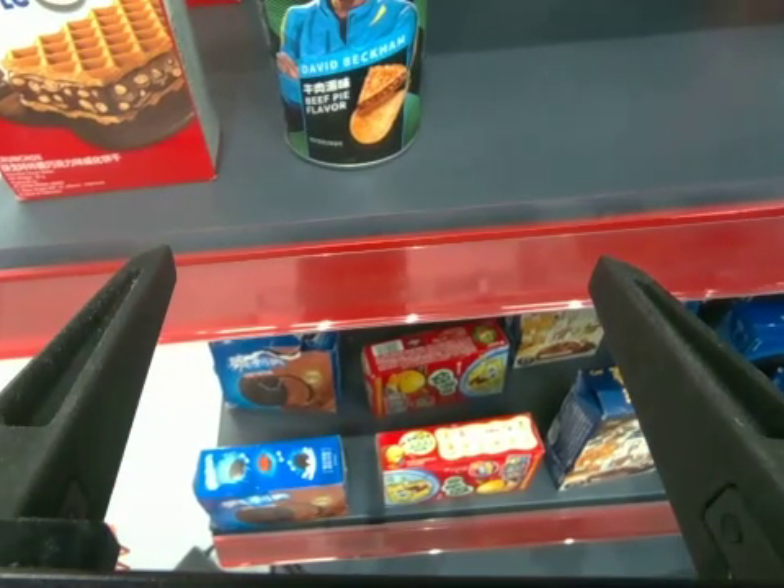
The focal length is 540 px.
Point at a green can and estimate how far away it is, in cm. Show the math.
Position in the image: (343, 82)
Opposite edges: (280, 84), (414, 84)
Size in the image = 414 - 280 = 134 px
Real size ~ 5.6 cm
Depth = focal length * real size / size in the image = 540 * 5.6 / 134 = 22.6 cm
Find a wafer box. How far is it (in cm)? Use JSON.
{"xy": [80, 82], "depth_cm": 20.0}
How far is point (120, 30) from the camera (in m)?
0.19
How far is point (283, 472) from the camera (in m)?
0.48
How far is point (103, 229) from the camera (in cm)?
22.6
